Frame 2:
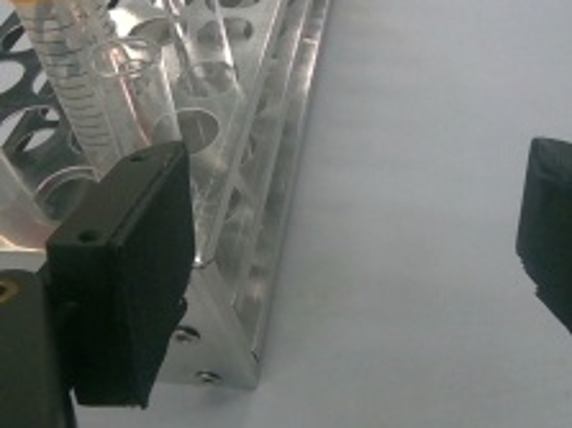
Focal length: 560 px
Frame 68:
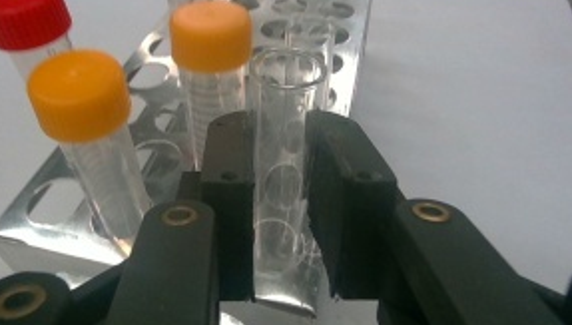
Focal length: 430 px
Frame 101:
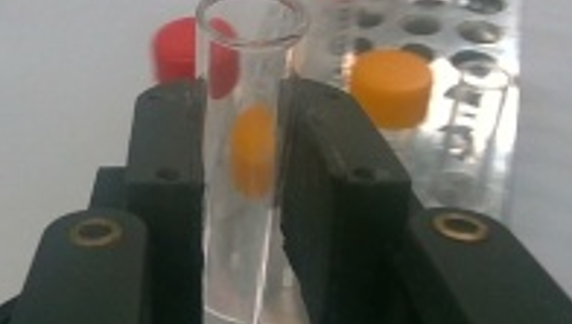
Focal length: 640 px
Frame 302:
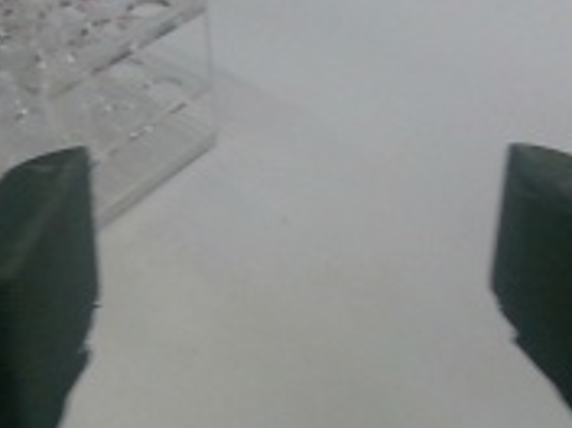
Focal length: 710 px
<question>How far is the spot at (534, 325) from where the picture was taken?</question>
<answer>approximately 9.1 centimeters</answer>
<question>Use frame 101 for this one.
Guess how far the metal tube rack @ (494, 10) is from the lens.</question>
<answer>approximately 28.2 centimeters</answer>
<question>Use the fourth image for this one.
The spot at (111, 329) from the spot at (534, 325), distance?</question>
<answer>approximately 18.5 centimeters</answer>
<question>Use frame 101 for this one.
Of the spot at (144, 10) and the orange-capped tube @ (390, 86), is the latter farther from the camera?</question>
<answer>no</answer>
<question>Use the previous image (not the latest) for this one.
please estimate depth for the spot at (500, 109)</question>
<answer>approximately 23.3 centimeters</answer>
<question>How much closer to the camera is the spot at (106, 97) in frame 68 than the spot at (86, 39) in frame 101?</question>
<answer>30.9 centimeters</answer>
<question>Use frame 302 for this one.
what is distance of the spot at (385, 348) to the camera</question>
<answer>approximately 24.5 centimeters</answer>
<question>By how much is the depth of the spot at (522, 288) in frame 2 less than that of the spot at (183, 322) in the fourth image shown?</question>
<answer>5.8 centimeters</answer>
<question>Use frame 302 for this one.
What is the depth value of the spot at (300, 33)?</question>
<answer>approximately 39.0 centimeters</answer>
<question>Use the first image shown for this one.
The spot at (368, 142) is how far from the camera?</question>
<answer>approximately 24.6 centimeters</answer>
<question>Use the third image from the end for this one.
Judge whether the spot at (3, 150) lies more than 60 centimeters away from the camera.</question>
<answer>no</answer>
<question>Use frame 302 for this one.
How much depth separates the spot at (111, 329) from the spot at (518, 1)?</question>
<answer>approximately 16.8 centimeters</answer>
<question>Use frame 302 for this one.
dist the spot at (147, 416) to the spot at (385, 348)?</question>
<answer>approximately 8.3 centimeters</answer>
